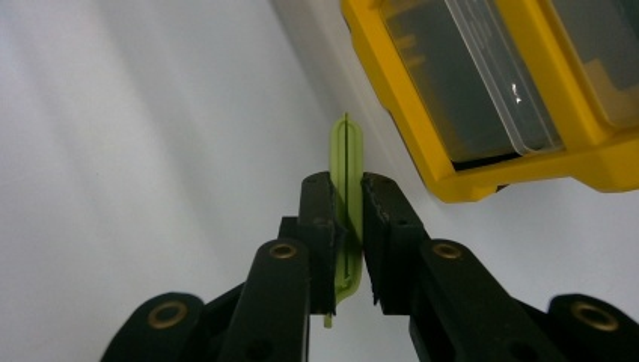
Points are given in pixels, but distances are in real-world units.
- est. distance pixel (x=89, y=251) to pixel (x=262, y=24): 17.8cm.
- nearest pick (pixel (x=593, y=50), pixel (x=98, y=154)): Pixel (x=593, y=50).
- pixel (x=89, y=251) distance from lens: 18.7cm.
